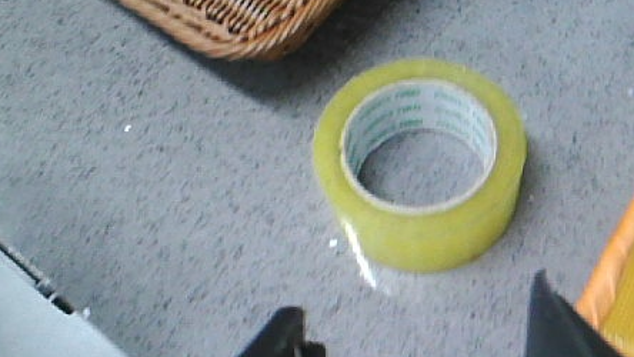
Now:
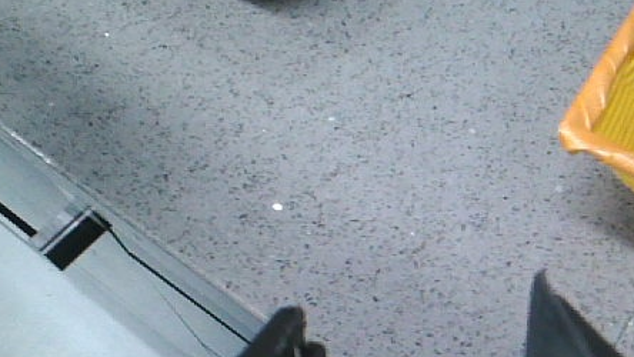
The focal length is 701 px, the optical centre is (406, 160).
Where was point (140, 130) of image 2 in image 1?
[139, 250]
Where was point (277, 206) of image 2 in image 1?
hidden
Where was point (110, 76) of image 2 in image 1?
[107, 182]
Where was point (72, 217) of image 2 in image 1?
hidden
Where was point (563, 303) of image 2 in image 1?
on the gripper
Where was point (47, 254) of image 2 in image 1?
[50, 304]
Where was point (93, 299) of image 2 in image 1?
hidden
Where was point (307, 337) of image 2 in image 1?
on the gripper
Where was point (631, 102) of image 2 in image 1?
out of view
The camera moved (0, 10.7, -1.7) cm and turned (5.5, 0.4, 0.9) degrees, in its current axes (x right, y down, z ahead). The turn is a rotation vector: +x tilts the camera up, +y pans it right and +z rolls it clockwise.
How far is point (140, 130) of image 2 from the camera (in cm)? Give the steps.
Match in image 1: (139, 250)
Lens distortion: small
With the camera's turn undone = (139, 250) rotated by (-5.5, -0.4, -0.9) degrees = (131, 324)
Disparity in y = 324 - 130 = 194 px
Pixels from centre = 324 - 160 = 164 px
Depth = (focal length × move down - pixels from centre × move ahead) / disparity = (701 × 10.7 - 164 × (-1.7)) / 194 = (7500.7 - (-278.8)) / 194 = 7779.5 / 194 = 40.1 cm
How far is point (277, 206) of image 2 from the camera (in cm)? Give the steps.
Match in image 1: hidden, so can't triangulate
Depth by eye ≈ 36.9 cm
